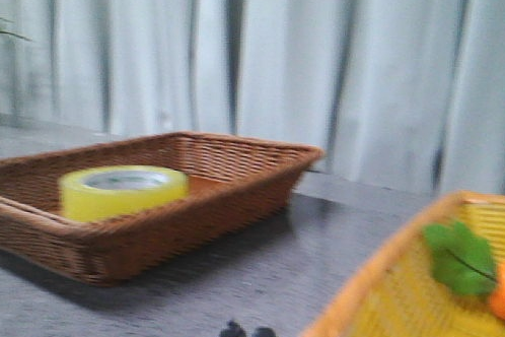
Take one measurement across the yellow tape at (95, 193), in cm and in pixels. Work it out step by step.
True size: about 11.0 cm
Opposite edges: (61, 200), (185, 176)
Size in the image = sqrt((185 - 61)^2 + (200 - 176)^2) = 126 px
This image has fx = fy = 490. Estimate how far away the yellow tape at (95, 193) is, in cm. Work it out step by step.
Distance = focal length * true size / size in the image = 490 * 11.0 / 126 = 42.8 cm
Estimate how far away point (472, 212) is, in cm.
41.1
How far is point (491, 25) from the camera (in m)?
0.55
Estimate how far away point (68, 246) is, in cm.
35.1
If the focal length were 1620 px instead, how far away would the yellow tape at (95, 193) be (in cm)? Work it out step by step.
Distance = focal length * true size / size in the image = 1620 * 11.0 / 126 = 141.4 cm
